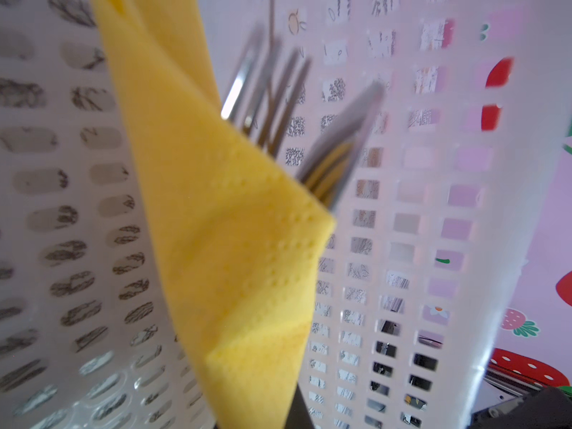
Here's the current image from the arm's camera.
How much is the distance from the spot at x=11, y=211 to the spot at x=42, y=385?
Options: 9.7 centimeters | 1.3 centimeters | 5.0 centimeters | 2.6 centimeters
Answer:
5.0 centimeters
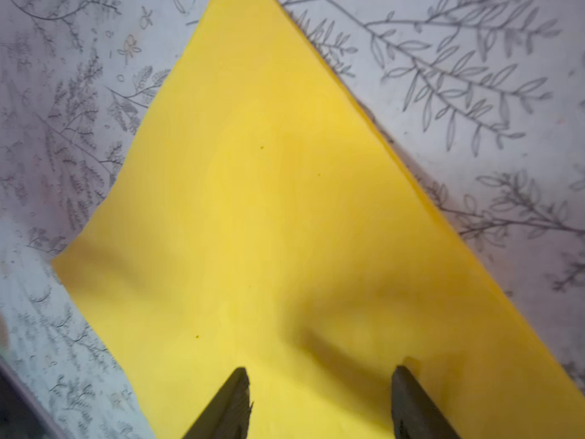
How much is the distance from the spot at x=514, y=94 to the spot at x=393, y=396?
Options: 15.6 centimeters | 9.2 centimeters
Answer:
9.2 centimeters
